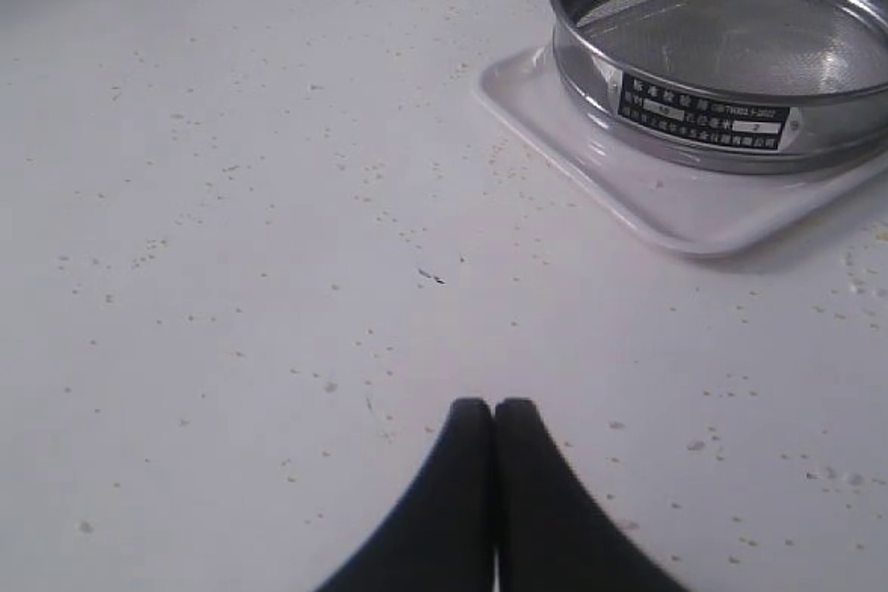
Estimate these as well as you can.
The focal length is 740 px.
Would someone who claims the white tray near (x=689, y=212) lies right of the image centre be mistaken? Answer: no
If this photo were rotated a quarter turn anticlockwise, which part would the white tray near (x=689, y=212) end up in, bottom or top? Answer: top
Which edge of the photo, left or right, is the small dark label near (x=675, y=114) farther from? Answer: left
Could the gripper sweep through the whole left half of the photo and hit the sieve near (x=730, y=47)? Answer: no
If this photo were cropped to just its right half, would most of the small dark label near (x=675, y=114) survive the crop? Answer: yes
